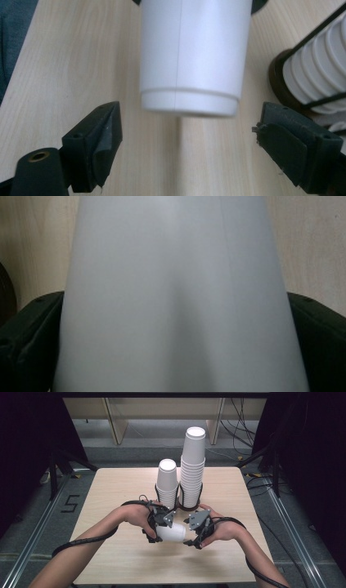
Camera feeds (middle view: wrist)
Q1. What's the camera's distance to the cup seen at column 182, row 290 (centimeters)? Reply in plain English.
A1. From the lens, the cup seen at column 182, row 290 is about 6 centimeters away.

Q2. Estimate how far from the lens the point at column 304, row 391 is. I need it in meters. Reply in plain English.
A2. The point at column 304, row 391 has a depth from the camera of 0.07 meters.

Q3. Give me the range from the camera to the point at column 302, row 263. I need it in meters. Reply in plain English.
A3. The point at column 302, row 263 lies at roughly 0.18 meters from the camera.

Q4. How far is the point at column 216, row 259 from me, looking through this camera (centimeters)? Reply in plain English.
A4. The point at column 216, row 259 lies at roughly 6 centimeters from the camera.

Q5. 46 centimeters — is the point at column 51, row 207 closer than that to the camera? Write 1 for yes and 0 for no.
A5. 1

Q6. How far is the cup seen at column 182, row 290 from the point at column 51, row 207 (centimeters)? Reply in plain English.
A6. Between the cup seen at column 182, row 290 and the point at column 51, row 207, the distance is 17 centimeters.

